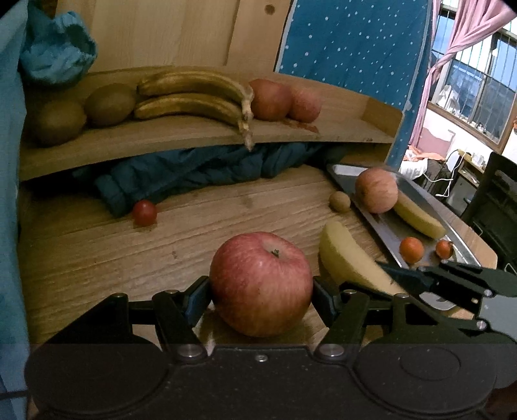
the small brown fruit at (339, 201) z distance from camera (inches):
11.8
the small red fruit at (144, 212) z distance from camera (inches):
8.3
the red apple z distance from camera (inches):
4.9
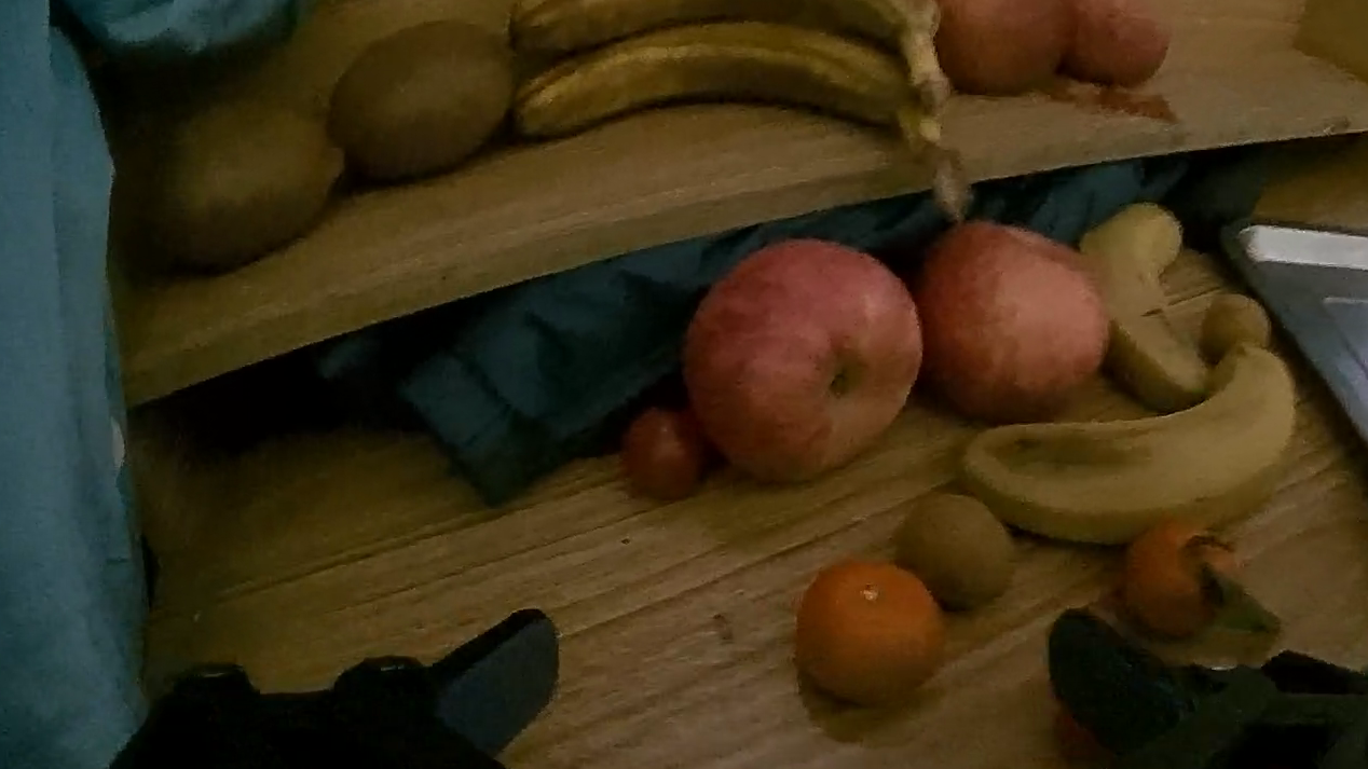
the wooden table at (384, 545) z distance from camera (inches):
8.3
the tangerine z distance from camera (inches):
6.6
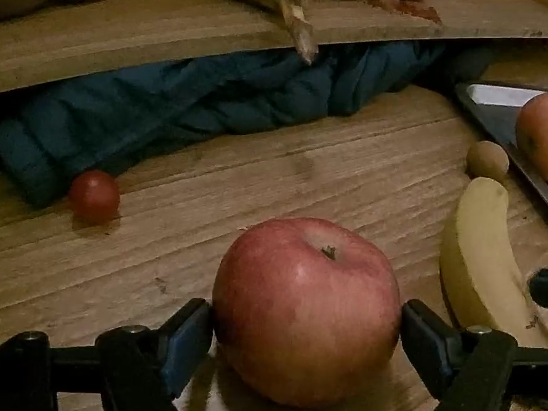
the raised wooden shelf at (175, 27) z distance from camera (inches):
9.2
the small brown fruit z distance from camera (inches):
11.2
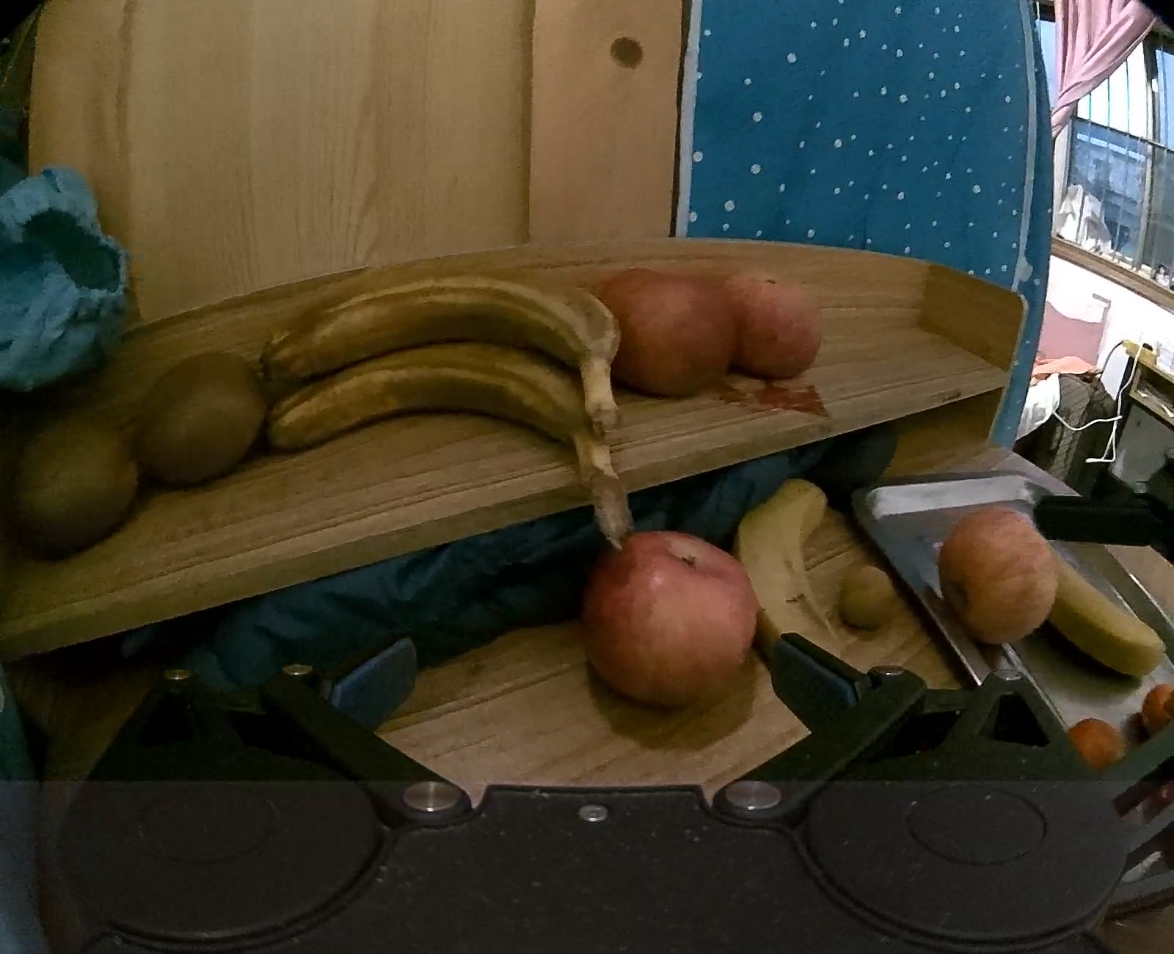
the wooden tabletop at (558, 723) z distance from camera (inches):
7.6
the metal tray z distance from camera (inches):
12.2
